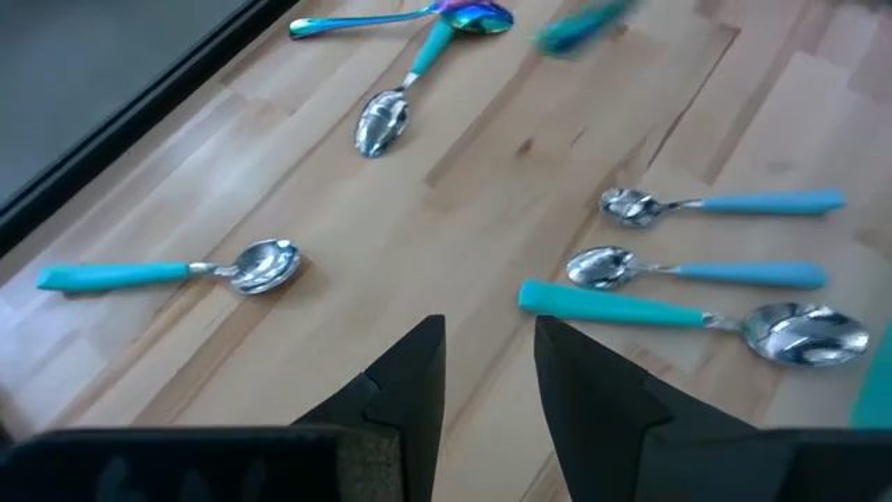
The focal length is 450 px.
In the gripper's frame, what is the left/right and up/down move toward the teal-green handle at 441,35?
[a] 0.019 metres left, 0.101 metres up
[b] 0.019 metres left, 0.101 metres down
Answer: a
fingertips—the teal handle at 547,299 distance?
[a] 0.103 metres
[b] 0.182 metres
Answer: b
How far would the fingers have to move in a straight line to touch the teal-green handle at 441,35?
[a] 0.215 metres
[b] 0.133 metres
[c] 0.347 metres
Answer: c
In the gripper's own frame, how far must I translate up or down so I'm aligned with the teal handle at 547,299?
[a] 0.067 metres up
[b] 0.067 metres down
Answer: b
